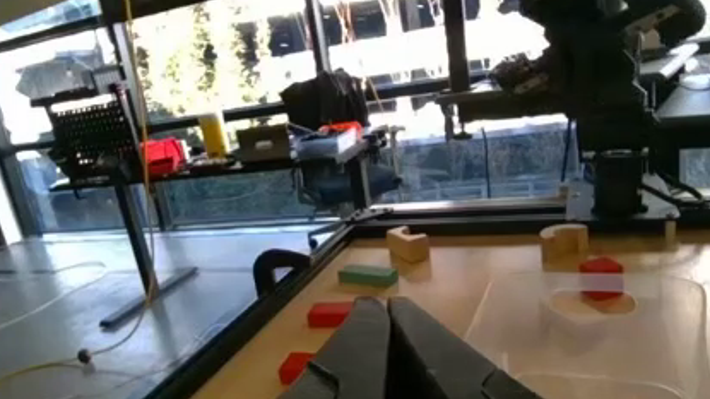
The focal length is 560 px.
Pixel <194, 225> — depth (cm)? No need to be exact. Roughly 438 centimeters.
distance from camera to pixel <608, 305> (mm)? Roughly 527 millimeters.
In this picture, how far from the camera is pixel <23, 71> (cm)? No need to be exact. Roughly 434 centimeters.
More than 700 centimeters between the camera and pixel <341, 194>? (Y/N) N.
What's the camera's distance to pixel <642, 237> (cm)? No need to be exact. Roughly 68 centimeters.
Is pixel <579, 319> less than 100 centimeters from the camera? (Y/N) Y.
